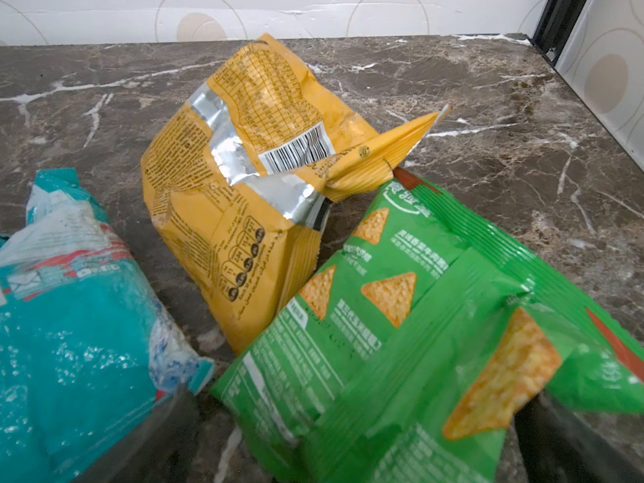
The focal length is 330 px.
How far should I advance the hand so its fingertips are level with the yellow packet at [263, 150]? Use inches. 3.5
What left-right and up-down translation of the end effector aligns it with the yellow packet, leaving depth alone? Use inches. left: 1.7; up: 1.8
